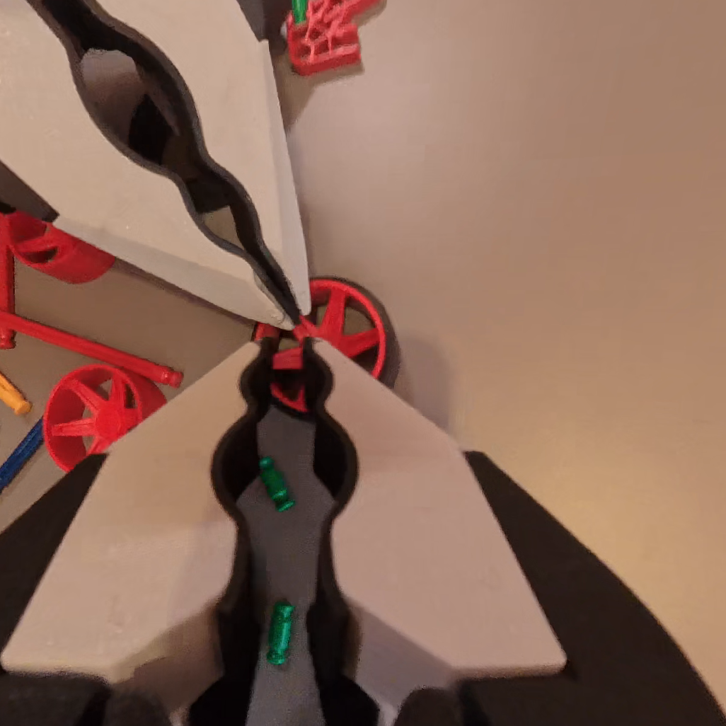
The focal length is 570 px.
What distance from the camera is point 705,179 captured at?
0.576 ft

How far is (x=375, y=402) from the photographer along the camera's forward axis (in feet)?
0.355

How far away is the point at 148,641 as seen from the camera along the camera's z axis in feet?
0.198

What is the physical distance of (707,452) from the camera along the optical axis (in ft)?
0.535

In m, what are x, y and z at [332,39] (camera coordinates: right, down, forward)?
(-0.013, -0.107, 0.198)

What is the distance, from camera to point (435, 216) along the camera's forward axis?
7.35 inches

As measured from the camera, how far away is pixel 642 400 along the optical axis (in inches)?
6.61

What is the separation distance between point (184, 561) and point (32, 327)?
0.162 metres

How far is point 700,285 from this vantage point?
17.1 cm

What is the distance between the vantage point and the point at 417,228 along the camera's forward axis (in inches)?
7.37

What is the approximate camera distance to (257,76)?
0.408 ft

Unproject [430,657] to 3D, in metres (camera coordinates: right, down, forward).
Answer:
(0.007, 0.033, 0.064)

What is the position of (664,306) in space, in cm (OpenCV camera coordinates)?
(8.1, -1.5, 17.2)
